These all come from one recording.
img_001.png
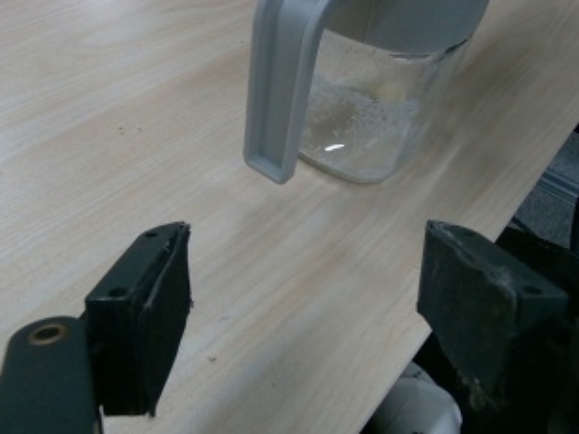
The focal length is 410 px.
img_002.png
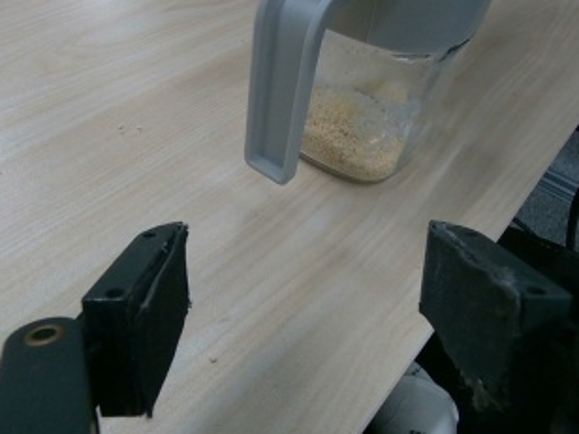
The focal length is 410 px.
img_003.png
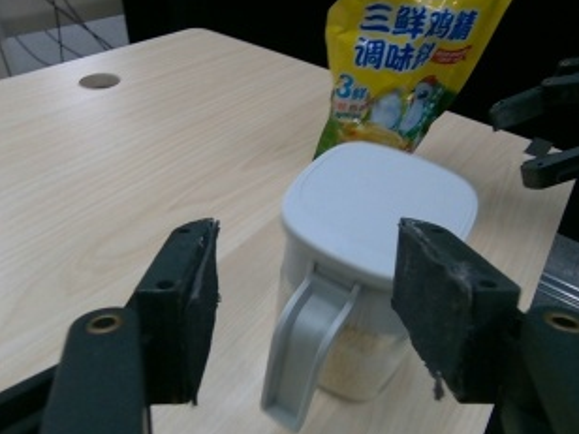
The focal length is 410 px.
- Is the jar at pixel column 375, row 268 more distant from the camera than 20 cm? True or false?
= False.
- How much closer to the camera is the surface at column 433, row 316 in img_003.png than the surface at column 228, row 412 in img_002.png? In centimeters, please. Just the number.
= 4.4
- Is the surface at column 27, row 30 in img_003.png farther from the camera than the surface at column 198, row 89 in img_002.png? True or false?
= True.
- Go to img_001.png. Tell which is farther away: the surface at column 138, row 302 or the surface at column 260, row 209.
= surface at column 260, row 209
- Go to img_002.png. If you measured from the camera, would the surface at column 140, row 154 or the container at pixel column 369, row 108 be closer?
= container at pixel column 369, row 108
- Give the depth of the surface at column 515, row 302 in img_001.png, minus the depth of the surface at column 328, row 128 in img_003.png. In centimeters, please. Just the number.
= -29.5
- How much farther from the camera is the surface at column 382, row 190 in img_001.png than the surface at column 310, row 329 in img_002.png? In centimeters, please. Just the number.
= 4.8
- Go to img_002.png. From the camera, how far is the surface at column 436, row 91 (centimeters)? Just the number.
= 17.1
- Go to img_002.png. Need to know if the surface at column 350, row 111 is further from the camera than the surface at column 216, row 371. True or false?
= True.
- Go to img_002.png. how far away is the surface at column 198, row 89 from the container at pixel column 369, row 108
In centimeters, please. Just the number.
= 11.2
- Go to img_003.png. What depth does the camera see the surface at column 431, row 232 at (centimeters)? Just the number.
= 9.6
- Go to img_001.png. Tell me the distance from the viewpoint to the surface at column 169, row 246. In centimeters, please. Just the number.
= 8.5
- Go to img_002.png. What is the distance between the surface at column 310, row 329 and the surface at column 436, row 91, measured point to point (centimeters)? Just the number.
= 11.0
